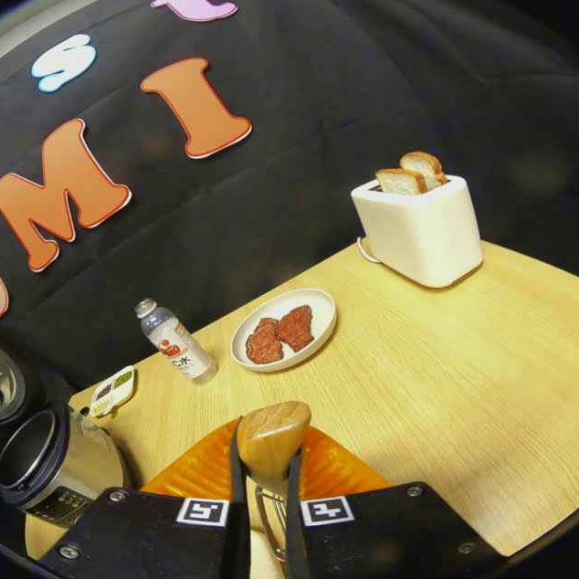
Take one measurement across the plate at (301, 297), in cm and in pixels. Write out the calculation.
Physical span ≈ 20.4 cm
Opposite edges: (232, 357), (334, 306)
Span in pixels = √((334 − 232)² + (357 − 306)²) = 114 px
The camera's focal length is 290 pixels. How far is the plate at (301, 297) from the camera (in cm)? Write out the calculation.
Depth = focal length × physical span ÷ span in pixels = 290 × 20.4 ÷ 114 = 51.9 cm
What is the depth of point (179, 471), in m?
0.087
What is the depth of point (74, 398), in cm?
74.1
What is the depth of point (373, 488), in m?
0.074
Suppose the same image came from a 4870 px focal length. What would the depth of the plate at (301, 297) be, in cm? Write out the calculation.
Depth = focal length × physical span ÷ span in pixels = 4870 × 20.4 ÷ 114 = 871.5 cm
